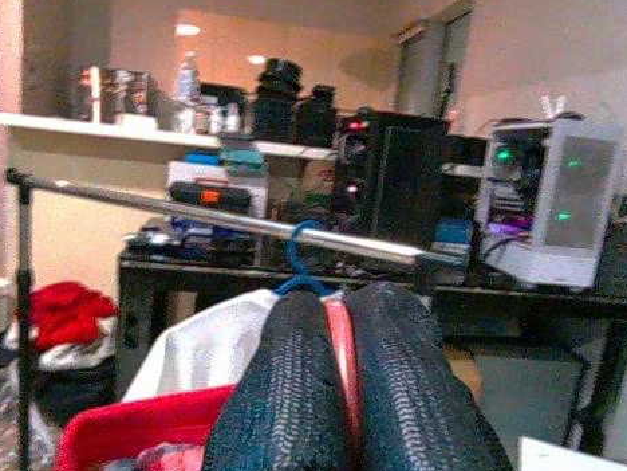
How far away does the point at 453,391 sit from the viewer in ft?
0.223

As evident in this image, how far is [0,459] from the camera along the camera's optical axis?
127.2cm

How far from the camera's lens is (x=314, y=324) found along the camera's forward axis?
0.251 feet

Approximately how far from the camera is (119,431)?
0.864 ft

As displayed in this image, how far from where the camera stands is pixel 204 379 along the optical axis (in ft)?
2.132

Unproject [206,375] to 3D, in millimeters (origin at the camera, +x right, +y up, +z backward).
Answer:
(-132, -172, -650)

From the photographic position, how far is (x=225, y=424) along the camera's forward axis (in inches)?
2.50

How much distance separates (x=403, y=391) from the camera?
0.065 m

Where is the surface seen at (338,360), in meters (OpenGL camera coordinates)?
(0.003, -0.017, -0.074)

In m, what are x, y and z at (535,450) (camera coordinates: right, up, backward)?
(0.245, -0.237, -0.591)

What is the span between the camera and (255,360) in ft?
0.236

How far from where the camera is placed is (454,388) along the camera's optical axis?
0.227ft
